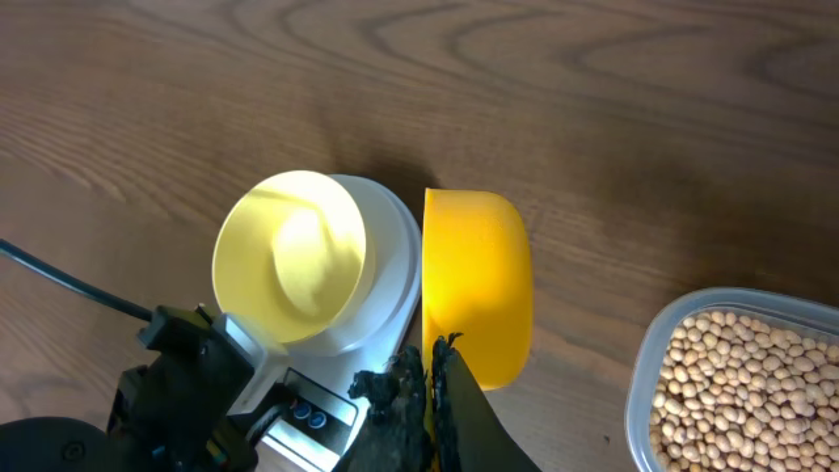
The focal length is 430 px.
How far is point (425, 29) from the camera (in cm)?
40.6
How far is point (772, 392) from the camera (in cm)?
21.8
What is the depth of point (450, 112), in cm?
37.5
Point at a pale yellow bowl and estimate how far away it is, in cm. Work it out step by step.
Pixel: (292, 256)
Opposite edges: (254, 188), (324, 328)
Apparent span = sqrt((324 - 254)**2 + (328 - 188)**2) = 157 px
Actual span ~ 11.3 cm
Distance = focal length * actual span / apparent span = 430 * 11.3 / 157 = 30.9 cm
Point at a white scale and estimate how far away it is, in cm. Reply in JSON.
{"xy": [319, 375], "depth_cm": 32.3}
